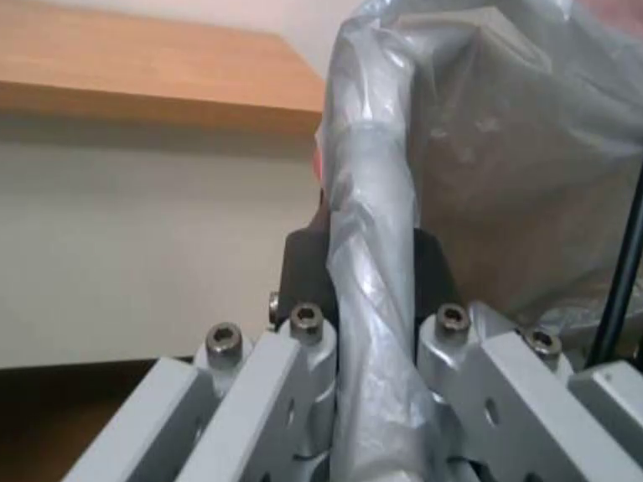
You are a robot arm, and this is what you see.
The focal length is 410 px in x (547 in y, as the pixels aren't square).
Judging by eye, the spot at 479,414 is 9 centimeters from the camera.
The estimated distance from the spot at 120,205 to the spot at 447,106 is 22 centimeters.
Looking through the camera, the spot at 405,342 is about 10 centimeters away.
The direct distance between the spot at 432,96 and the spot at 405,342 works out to 7 centimeters.
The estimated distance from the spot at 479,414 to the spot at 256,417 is 5 centimeters.
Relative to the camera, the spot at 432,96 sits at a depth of 14 centimeters.
